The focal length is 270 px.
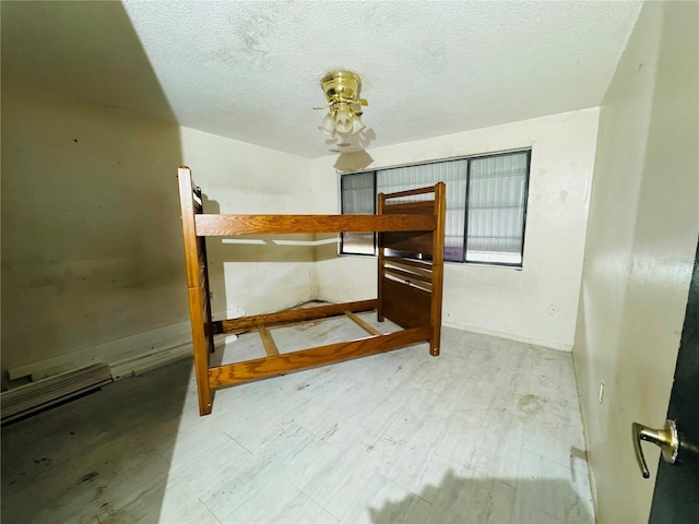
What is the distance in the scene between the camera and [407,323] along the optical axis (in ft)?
8.87

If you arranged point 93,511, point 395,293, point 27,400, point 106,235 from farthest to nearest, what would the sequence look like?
point 395,293
point 106,235
point 27,400
point 93,511

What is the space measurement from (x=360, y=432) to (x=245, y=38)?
218 centimetres

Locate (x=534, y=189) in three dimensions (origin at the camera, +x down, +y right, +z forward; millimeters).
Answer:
(-666, 1698, 2469)

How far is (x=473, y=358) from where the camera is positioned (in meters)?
2.35

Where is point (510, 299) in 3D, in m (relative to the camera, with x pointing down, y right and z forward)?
(0.38, 1.61, 2.69)

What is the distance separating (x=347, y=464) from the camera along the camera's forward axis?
1331 mm

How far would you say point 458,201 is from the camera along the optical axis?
2.94m

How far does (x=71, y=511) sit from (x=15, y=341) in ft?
4.45

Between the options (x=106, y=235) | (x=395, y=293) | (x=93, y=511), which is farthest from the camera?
(x=395, y=293)

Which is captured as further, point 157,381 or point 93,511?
point 157,381

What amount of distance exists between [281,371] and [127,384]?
1265 millimetres

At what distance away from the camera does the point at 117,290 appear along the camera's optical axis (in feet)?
7.29

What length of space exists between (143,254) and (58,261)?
0.51 meters

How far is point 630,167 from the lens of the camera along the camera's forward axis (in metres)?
1.11

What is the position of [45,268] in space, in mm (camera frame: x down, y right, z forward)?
(42, -2145, 1897)

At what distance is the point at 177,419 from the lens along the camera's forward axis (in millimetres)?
1654

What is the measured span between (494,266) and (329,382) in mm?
1973

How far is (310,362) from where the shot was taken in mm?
1875

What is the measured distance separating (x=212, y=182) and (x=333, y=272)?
76.9 inches

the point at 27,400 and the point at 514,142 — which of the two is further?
the point at 514,142

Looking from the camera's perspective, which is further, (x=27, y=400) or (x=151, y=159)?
(x=151, y=159)

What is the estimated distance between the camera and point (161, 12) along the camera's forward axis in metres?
1.17
